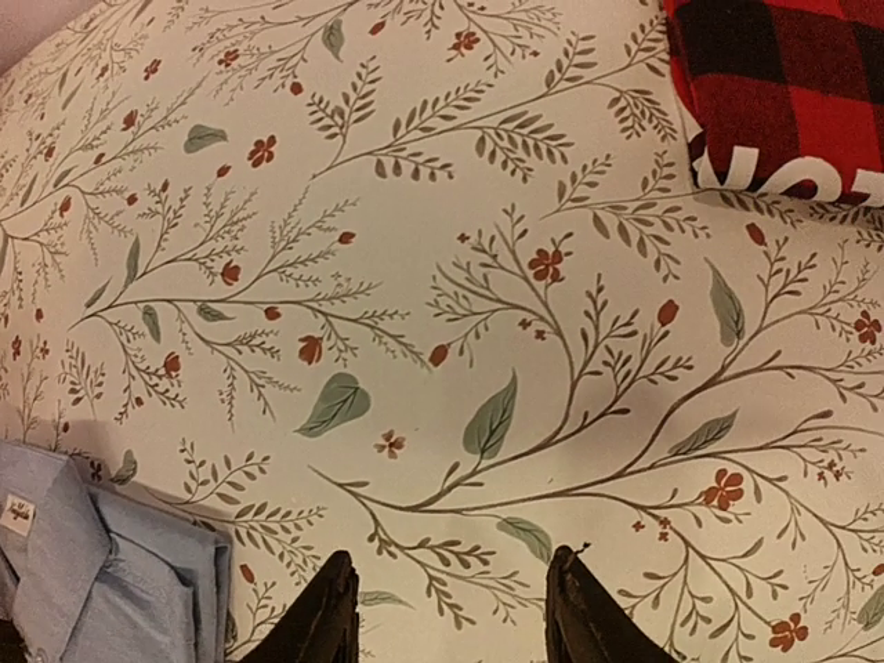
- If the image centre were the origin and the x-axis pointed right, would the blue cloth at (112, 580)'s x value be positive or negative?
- negative
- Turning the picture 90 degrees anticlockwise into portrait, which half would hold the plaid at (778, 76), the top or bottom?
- top
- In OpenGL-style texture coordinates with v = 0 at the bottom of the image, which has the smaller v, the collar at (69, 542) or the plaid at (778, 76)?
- the collar
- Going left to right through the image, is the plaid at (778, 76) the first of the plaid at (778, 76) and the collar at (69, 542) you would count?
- no
